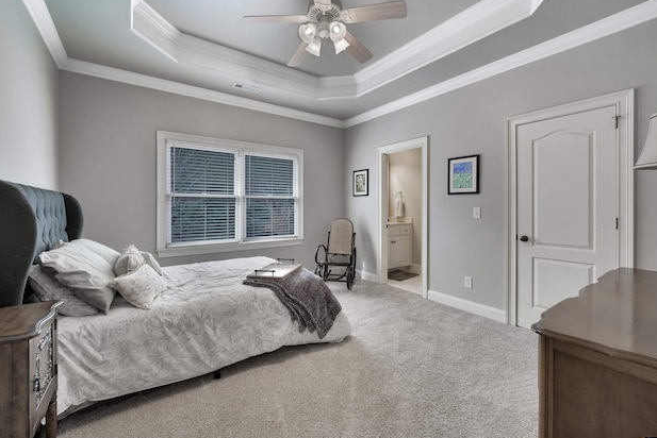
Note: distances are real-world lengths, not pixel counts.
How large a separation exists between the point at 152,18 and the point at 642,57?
13.5 ft

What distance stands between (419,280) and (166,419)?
4.18 metres

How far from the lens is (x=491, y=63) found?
3.08m

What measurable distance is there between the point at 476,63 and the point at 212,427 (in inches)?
153

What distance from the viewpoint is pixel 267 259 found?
3368 mm

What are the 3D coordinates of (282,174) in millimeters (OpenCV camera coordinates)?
(-719, -694, 4597)

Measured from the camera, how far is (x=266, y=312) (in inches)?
88.6

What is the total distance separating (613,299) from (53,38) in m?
4.31

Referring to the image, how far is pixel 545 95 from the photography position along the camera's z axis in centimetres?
275

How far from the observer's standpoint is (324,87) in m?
4.14

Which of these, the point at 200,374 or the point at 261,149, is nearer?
the point at 200,374

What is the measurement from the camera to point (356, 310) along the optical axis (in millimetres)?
3435

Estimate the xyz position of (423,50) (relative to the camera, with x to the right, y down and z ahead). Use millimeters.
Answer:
(1020, -1810, 3123)

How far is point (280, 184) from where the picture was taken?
4580mm

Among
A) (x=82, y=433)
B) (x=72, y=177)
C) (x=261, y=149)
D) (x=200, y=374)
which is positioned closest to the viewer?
(x=82, y=433)

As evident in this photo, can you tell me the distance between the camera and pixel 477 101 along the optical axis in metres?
3.28

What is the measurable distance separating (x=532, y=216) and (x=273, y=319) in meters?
2.66

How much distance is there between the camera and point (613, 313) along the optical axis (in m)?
0.98

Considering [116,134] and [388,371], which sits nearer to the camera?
[388,371]

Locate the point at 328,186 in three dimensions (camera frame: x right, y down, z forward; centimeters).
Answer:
(0, -57, 509)

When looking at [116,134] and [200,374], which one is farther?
[116,134]

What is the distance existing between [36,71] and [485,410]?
4.09m

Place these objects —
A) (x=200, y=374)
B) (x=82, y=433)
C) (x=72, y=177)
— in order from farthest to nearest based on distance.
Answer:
(x=72, y=177) > (x=200, y=374) > (x=82, y=433)
